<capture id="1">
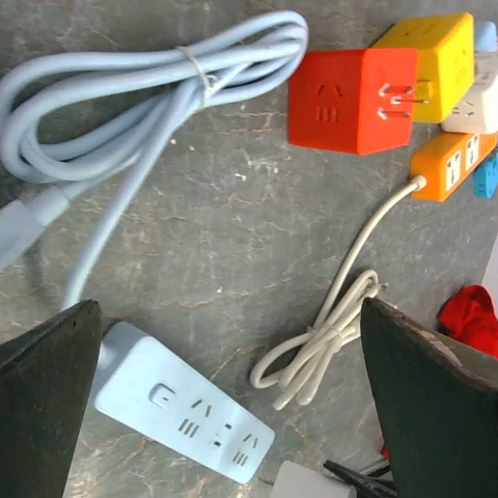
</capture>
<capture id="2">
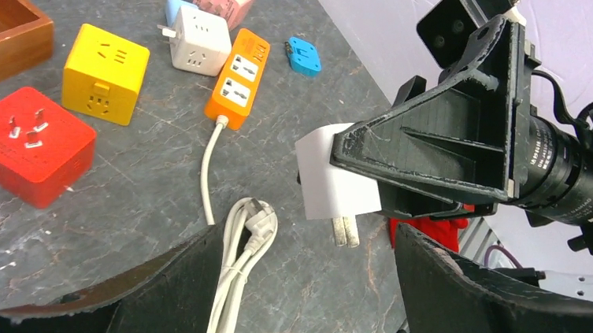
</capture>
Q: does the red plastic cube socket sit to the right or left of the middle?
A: Left.
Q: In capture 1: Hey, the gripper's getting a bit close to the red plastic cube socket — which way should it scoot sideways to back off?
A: Left.
